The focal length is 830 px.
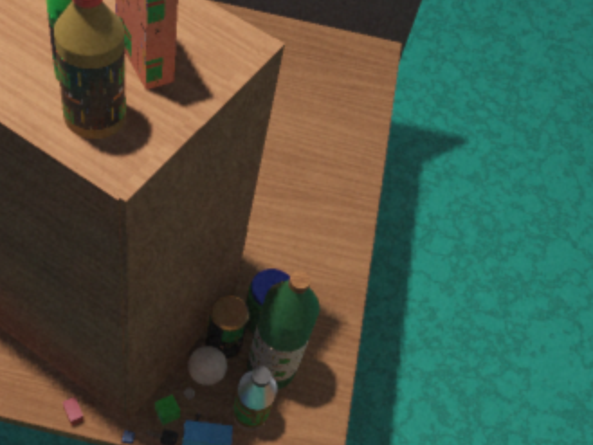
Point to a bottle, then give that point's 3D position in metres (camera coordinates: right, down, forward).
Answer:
[283, 328], at (-0.021, 0.162, 1.268)

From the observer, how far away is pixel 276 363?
136.6 cm

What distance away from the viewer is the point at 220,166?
1.072m

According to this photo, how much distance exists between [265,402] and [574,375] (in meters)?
1.263

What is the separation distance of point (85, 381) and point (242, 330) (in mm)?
275

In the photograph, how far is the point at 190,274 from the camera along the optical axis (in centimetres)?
121.9

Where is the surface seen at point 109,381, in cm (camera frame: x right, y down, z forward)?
(-29.7, 25.0, 129.0)

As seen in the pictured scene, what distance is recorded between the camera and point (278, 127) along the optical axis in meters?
1.801

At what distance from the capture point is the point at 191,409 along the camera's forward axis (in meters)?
1.411

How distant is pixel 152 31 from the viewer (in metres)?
0.885

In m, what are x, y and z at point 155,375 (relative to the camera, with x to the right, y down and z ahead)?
(-0.235, 0.255, 1.368)

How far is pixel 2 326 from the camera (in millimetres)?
1427

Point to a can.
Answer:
(228,325)

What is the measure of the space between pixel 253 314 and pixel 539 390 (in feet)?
3.634

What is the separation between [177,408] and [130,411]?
0.257 ft

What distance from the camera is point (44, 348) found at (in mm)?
1372
